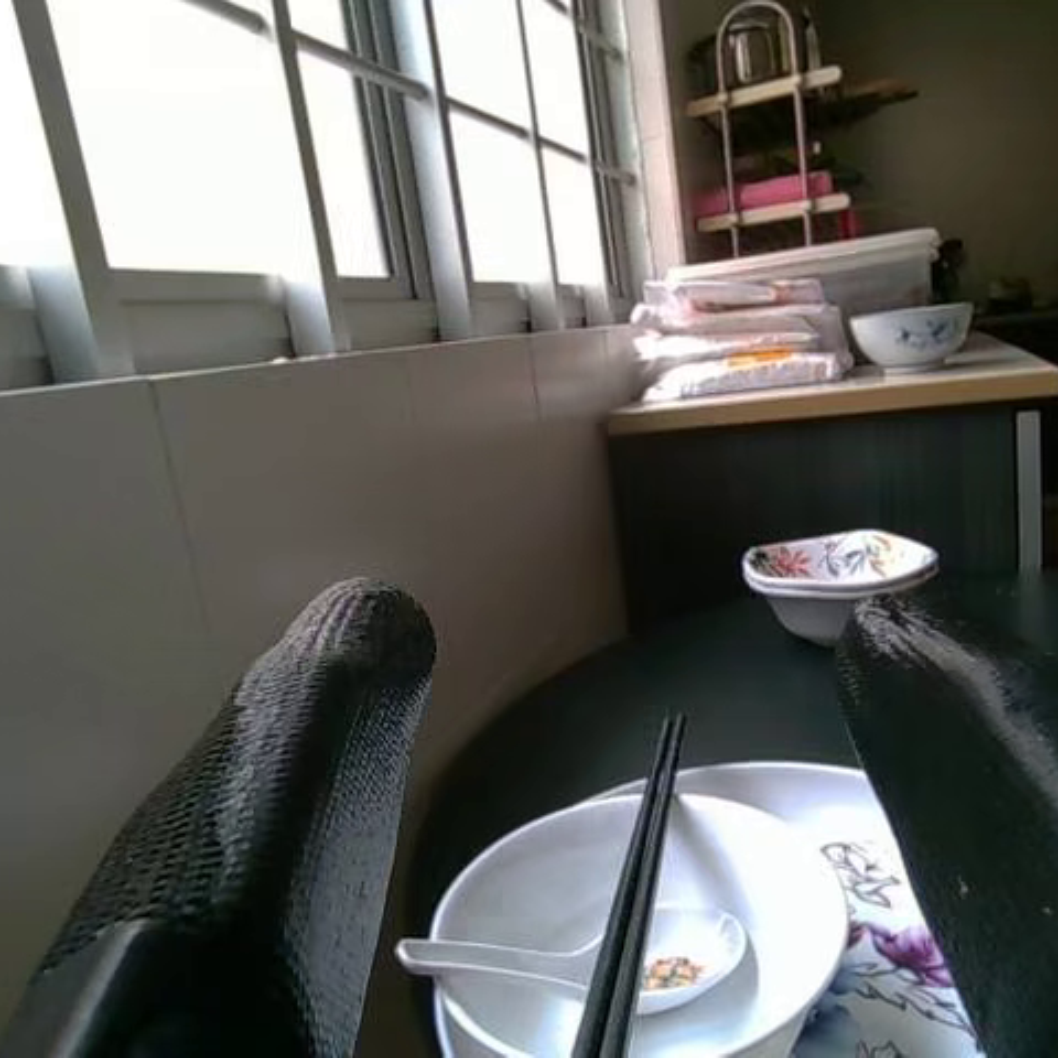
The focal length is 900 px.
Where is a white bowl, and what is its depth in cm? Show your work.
Position in the image: (909, 340)
Endpoints: (860, 346), (965, 333)
Span in the image = sqrt((965 - 860)**2 + (346 - 333)**2) = 106 px
True span ~ 9.7 cm
Distance from the camera = focal length * true span / span in the image = 900 * 9.7 / 106 = 82.4 cm
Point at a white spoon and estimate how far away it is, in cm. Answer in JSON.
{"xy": [702, 935], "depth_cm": 31.2}
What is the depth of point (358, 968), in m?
0.07
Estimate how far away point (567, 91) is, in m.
1.04
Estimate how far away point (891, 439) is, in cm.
82.0
